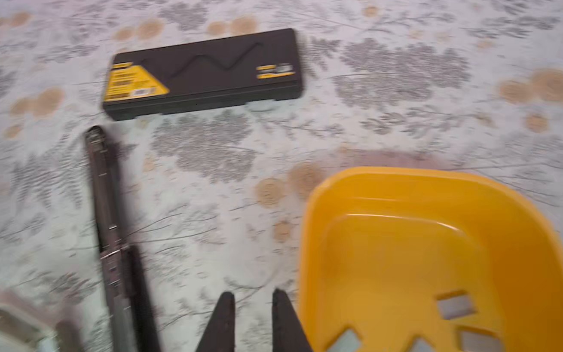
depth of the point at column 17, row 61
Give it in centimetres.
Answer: That's 39.6 centimetres.
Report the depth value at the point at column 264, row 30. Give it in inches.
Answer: That's 15.2 inches.
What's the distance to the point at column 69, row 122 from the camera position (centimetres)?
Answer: About 34.6 centimetres from the camera.
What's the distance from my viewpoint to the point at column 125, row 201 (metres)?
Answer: Roughly 0.301 metres.
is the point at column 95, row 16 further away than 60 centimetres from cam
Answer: No.
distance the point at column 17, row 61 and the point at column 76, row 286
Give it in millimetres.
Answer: Looks like 363 millimetres.
